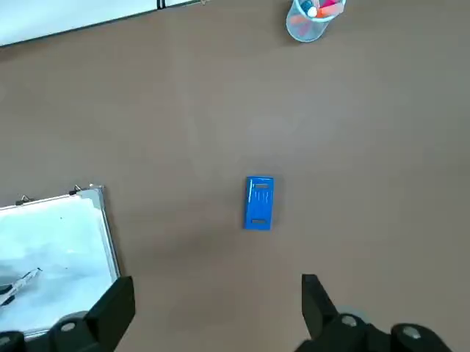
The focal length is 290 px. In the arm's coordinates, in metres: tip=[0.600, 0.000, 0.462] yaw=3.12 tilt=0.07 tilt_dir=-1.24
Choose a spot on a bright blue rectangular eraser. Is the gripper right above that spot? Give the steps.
Bright blue rectangular eraser: pixel (260, 186)
Spot straight below the gripper: (238, 192)
Error right in the image ~ 0.046 m
Error up in the image ~ 0.016 m
Image right, in the arm's axes = (cos(yaw), sin(yaw)) = (cos(3.12), sin(3.12)) = (-1.000, 0.022)
Image up, in the arm's axes = (-sin(yaw), cos(yaw)) = (-0.022, -1.000)
Move = error right * image right + error up * image up = 0.046 * (-1.000, 0.022) + 0.016 * (-0.022, -1.000) = (-0.046, -0.015) m
New position = tip + move = (0.600, 0.000) + (-0.046, -0.015) = (0.554, -0.015) m
Length of the move = sqrt((-0.046)**2 + (-0.015)**2) = 0.048 m
Lined up (within 0.02 m)? 0.048 >= 0.02, so no
